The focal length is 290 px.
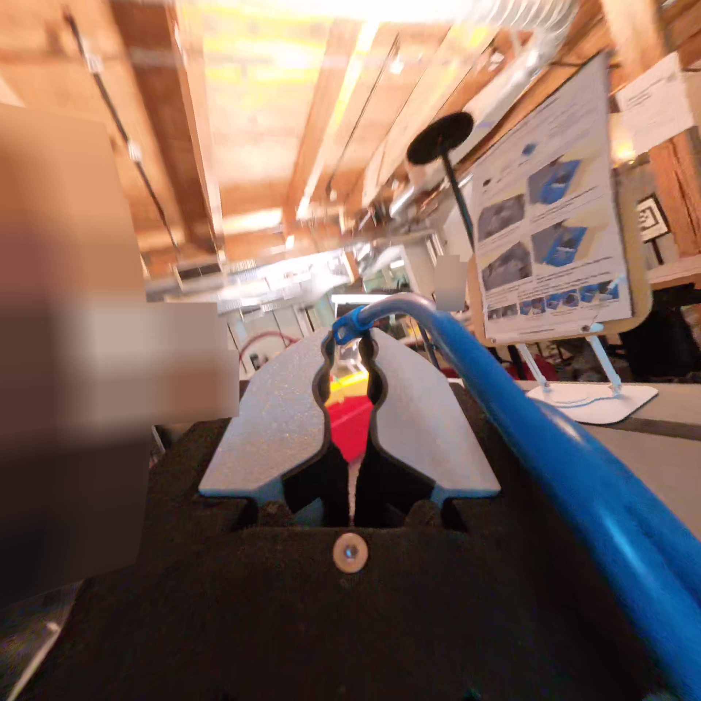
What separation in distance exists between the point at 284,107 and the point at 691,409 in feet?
12.67

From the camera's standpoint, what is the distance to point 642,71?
1843 millimetres

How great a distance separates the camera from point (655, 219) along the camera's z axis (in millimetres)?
2110

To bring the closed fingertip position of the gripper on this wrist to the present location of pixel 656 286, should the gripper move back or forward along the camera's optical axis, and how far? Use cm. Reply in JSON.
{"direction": "forward", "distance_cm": 118.0}

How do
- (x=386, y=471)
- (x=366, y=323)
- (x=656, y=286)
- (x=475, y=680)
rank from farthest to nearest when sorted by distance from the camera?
(x=656, y=286), (x=366, y=323), (x=386, y=471), (x=475, y=680)

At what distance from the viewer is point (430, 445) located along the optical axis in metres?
0.07

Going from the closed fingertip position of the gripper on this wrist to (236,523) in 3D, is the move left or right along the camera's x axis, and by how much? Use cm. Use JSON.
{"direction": "left", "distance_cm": 2.2}

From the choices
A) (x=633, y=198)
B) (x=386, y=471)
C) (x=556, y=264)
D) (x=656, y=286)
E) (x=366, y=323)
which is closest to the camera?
(x=386, y=471)

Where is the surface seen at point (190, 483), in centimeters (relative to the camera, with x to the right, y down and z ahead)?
(-3.5, 2.9, 6.4)

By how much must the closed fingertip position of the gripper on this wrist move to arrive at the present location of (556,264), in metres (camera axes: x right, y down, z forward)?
(0.379, -0.150, 0.397)

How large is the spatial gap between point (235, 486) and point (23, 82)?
3.56 metres

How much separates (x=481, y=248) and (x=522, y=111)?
513.4 cm

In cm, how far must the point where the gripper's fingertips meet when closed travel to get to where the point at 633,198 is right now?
55.6

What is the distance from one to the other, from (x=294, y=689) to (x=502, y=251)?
74.4cm

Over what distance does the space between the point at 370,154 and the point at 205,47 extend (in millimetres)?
2613

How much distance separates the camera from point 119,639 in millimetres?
41

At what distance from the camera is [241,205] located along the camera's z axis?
4.46 metres

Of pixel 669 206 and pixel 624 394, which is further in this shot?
pixel 669 206

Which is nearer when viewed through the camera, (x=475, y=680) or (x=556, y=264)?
(x=475, y=680)

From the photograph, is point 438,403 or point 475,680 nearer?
point 475,680

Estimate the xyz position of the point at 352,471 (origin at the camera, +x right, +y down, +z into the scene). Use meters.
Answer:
(0.004, 0.270, 0.653)

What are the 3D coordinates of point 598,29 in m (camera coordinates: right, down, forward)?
(2.657, -3.444, 3.154)

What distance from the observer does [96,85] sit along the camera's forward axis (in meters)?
2.25

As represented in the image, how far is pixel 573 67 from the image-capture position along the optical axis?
3.48m

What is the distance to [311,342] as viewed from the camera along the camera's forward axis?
0.374ft

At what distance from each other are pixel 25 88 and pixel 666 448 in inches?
149.57

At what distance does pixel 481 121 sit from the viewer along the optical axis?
3.11m
